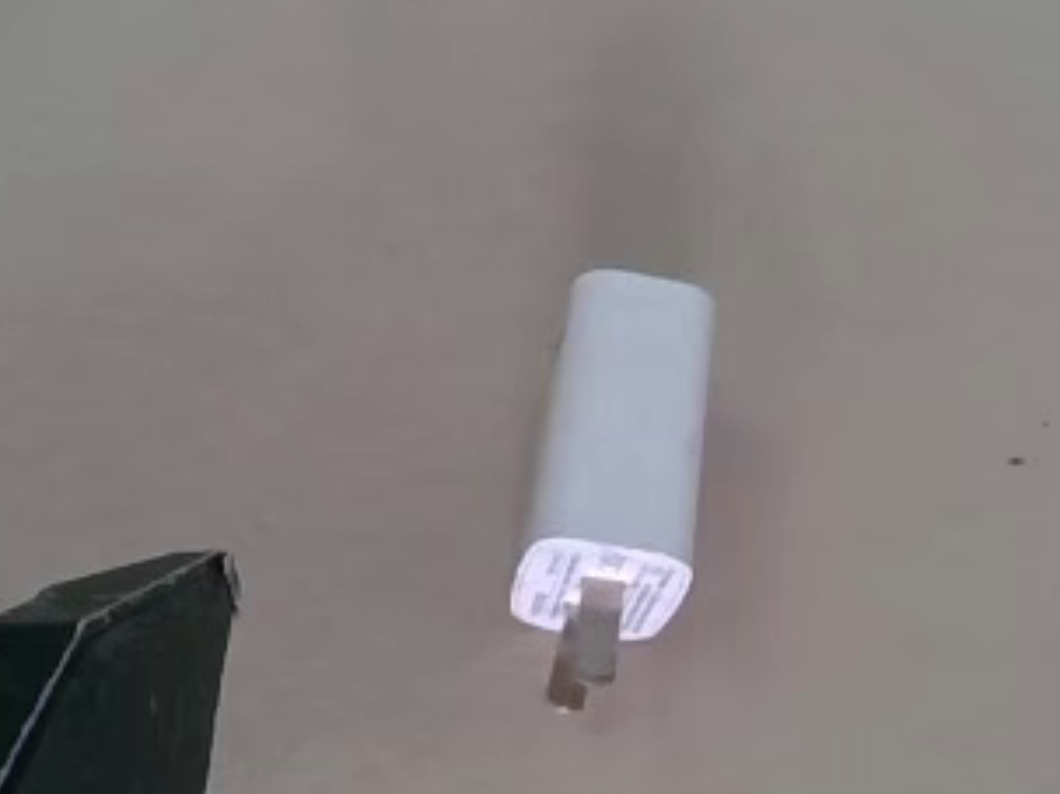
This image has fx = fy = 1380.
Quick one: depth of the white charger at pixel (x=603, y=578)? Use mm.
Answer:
approximately 203 mm
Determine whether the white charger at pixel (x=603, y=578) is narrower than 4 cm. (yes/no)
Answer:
yes
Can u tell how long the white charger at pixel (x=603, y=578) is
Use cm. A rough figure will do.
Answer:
approximately 7 cm
